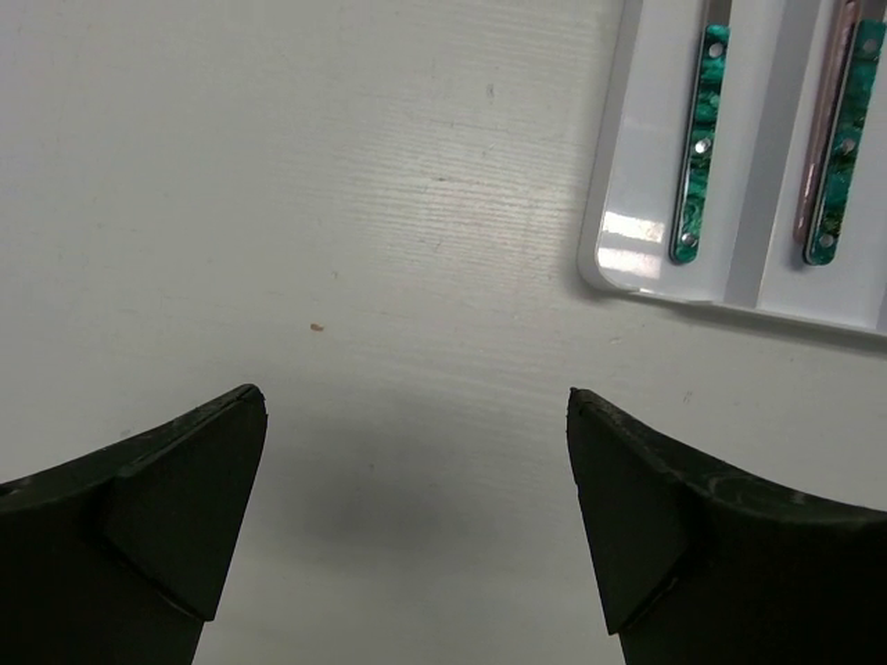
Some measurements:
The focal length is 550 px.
Operator: Would you say the white tray near (750, 269) is less than 11 inches from the gripper's fingertips? Answer yes or no.
Robot: Yes.
